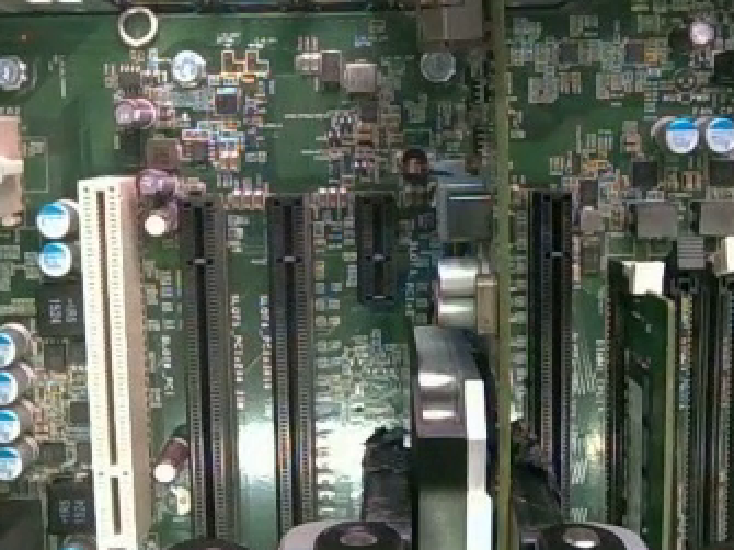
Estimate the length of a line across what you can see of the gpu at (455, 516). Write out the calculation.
Real size ≈ 1.2 cm
Endpoints: (414, 517), (491, 516)
Apparent size = √((491 − 414)² + (517 − 516)²) = 77 px
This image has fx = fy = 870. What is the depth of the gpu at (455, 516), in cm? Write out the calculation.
Distance from the camera = focal length × real size / apparent size = 870 × 1.2 / 77 = 13.6 cm
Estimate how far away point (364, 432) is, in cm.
21.1
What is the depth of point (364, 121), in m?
0.205
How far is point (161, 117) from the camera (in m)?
0.203
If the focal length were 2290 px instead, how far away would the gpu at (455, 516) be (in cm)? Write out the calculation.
Distance from the camera = focal length × real size / apparent size = 2290 × 1.2 / 77 = 35.7 cm
